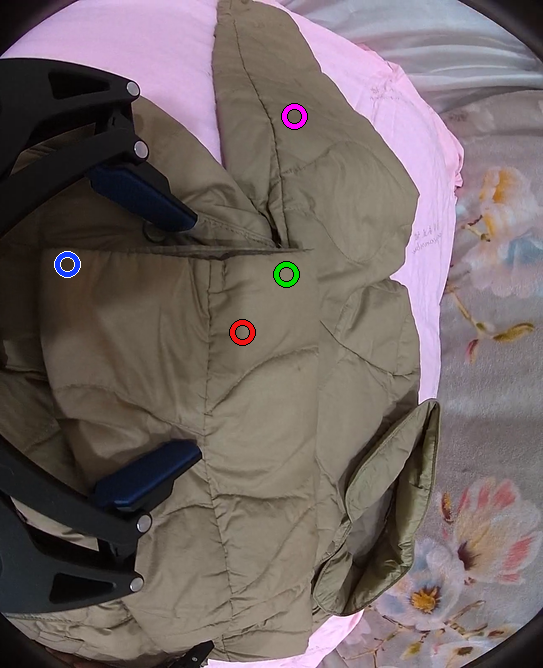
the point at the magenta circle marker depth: 5.0 inches.
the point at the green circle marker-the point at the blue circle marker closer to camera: The point at the blue circle marker.
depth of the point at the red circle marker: 4.6 inches.
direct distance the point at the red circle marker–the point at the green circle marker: 1.5 inches.
